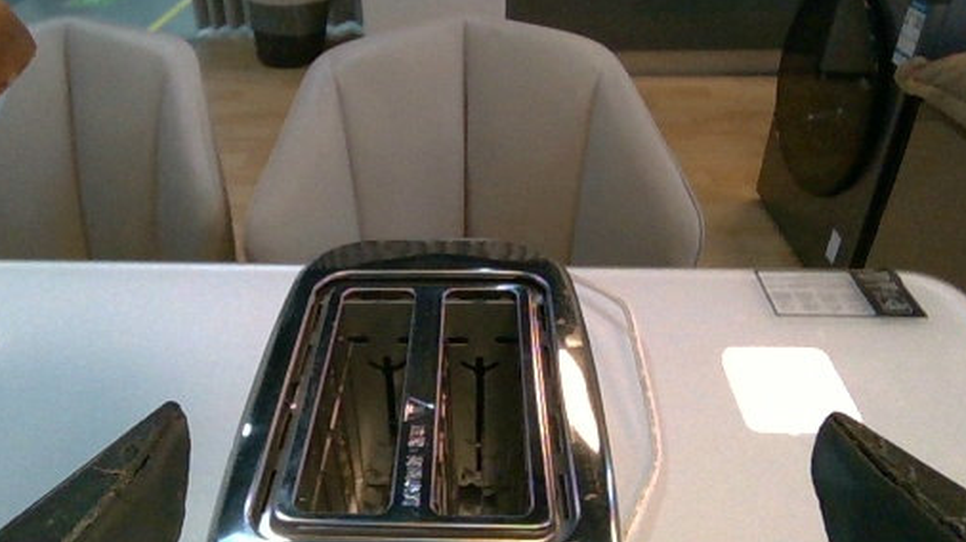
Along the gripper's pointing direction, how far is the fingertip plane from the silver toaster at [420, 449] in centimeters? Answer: 15.4 cm
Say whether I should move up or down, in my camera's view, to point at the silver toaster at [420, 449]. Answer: down
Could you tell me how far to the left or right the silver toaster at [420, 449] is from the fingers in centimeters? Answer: 1.5 cm to the left
